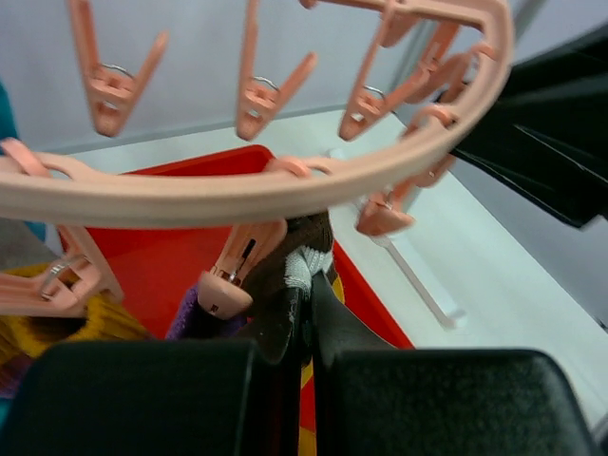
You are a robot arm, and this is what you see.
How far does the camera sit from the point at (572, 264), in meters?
The depth is 0.683 meters.

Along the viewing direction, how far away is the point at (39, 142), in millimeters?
Depth: 558 millimeters.

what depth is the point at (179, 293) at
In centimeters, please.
The camera is 47.1 centimeters from the point at (179, 293).

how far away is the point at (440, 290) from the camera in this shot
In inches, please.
21.9 inches, roughly.

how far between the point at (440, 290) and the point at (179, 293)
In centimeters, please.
It's about 37.2 centimeters.

